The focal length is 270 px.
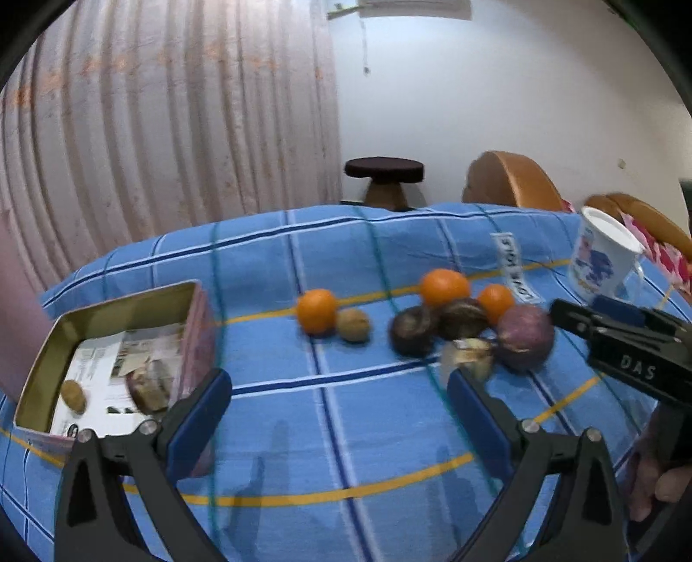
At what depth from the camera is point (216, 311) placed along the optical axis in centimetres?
23.5

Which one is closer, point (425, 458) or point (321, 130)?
point (425, 458)

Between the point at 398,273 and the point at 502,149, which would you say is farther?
the point at 502,149

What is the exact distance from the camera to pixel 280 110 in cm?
137.0

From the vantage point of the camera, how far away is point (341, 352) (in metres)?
0.20

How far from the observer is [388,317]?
22.5cm

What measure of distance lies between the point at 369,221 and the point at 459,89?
2.34 meters

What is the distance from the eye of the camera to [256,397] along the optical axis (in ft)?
0.55

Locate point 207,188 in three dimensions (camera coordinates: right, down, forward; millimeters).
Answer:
(-623, -513, 1079)

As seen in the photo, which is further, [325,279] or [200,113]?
[200,113]

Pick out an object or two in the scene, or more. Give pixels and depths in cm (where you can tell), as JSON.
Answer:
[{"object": "small brown kiwi", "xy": [354, 324], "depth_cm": 19.7}, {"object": "metal tin", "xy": [129, 302], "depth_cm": 19.5}, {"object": "purple fruit", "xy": [523, 337], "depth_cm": 14.6}, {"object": "small brown fruit", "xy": [73, 396]}]

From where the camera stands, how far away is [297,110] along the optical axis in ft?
4.99

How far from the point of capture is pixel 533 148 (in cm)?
160.8

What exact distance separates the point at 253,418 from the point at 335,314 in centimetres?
10.0

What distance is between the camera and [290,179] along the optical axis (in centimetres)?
167.2

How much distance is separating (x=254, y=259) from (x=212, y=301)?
0.06 m

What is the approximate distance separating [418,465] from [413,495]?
0.02 m

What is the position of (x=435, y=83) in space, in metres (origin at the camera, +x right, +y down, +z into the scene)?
(0.816, -1.794, 1.583)
